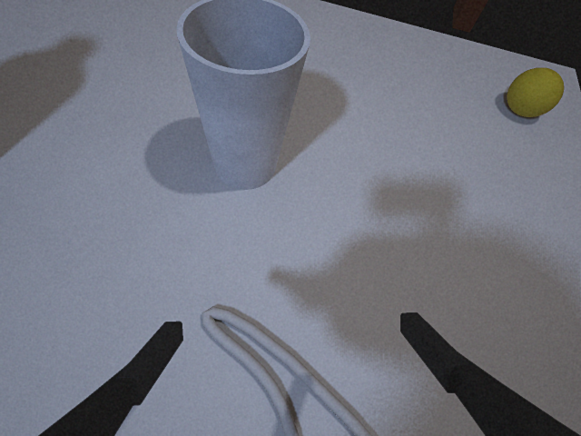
Depth reading at the cup at pixel (243,97) (inches)?
7 inches.

Depth reading at the point at (418,43) (inches)?
15 inches.

Depth reading at the point at (9,193) (inches)?
9 inches.

Depth reading at the ball at pixel (535,92) (inches)?
12 inches.

Depth reading at the point at (538,219) (inches)?
11 inches.

Depth reading at the point at (219,322) (inches)?
8 inches.

